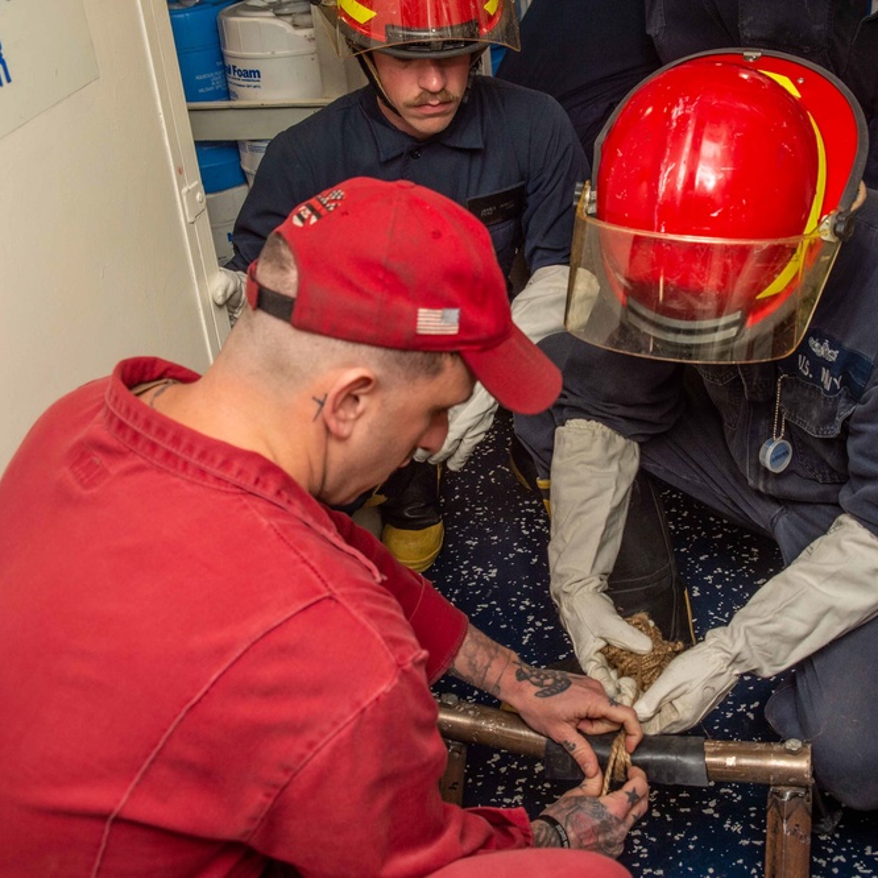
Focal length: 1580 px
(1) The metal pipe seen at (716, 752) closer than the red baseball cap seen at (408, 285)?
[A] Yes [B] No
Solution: [B]
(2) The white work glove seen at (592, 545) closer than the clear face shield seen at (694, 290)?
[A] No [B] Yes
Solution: [A]
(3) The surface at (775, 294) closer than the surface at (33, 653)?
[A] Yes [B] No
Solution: [B]
